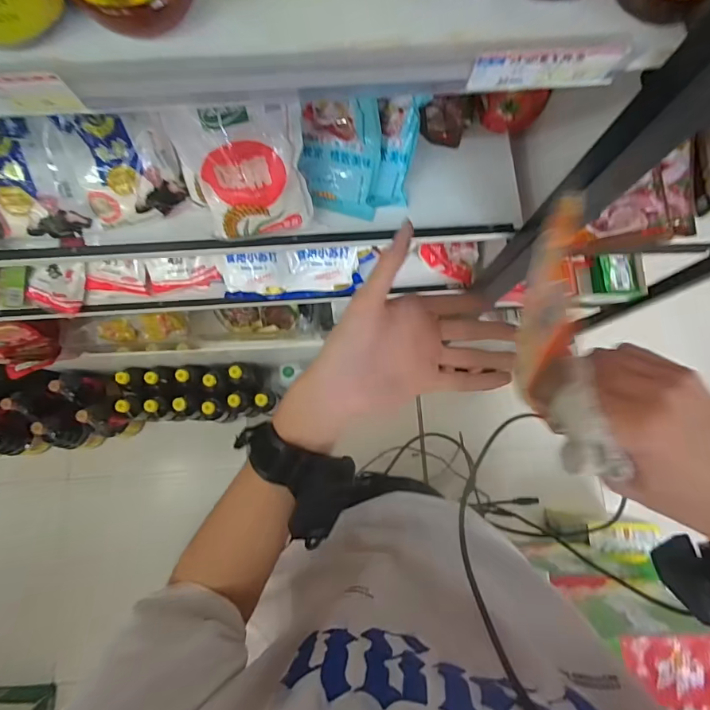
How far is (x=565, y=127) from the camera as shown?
593 millimetres

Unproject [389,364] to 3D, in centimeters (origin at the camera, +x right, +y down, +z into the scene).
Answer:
(2.7, 0.6, 34.6)

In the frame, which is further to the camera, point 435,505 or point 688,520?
point 435,505

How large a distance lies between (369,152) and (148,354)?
1.079m

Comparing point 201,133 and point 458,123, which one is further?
point 458,123

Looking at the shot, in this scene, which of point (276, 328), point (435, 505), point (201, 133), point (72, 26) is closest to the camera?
point (72, 26)

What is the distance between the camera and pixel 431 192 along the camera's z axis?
60.7 cm

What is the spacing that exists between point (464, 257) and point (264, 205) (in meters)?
0.438

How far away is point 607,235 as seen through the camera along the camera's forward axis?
58.9 cm

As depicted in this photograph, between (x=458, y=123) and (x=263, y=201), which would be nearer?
(x=263, y=201)

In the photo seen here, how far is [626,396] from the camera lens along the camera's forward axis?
265 millimetres

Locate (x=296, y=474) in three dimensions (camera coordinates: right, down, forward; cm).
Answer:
(-4.5, 9.1, 35.3)

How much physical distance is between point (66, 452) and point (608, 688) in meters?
1.675

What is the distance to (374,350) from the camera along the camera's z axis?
0.338 metres

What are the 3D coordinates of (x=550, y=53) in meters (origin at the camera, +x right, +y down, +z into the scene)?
(0.135, -0.210, 0.299)

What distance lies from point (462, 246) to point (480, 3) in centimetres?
51.7

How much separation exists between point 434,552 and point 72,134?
23.63 inches

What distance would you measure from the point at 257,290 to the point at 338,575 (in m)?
0.513

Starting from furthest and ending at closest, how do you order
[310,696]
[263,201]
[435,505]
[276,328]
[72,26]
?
[276,328], [435,505], [263,201], [72,26], [310,696]

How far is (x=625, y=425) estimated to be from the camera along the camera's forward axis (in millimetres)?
265

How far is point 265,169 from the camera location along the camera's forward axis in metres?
0.499

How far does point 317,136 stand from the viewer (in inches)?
21.22

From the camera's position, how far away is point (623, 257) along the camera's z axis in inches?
34.18
